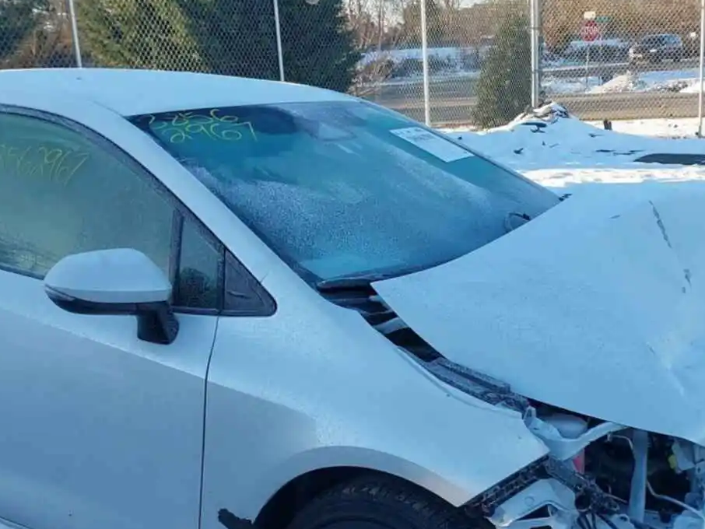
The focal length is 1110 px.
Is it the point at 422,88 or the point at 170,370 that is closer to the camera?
the point at 170,370

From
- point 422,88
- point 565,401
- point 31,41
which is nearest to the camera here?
point 565,401

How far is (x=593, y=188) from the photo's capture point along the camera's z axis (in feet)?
13.6

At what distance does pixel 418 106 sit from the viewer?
57.9 feet

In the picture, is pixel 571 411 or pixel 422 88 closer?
pixel 571 411

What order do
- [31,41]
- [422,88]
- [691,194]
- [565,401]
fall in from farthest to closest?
[422,88], [31,41], [691,194], [565,401]

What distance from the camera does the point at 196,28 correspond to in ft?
49.2

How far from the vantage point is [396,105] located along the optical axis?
58.9 feet

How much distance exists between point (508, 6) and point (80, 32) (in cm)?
683

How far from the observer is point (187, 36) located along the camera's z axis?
49.4 feet

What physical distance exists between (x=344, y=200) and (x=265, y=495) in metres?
0.99

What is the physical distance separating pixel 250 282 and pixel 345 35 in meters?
14.4

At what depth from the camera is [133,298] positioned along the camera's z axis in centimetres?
283

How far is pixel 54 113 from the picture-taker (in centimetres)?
347

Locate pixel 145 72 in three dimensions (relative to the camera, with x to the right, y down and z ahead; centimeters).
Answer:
(-73, -68, 402)

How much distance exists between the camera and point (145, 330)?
2.99 m

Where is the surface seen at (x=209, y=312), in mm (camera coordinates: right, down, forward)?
(-384, 130, 2985)

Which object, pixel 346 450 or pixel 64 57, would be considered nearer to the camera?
pixel 346 450

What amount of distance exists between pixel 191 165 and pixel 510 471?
4.41ft

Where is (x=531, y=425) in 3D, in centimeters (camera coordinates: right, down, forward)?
(41, 37, 252)

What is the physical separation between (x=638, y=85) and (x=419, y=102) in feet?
32.7

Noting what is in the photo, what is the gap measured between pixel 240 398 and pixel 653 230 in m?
1.36

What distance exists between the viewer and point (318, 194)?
336cm
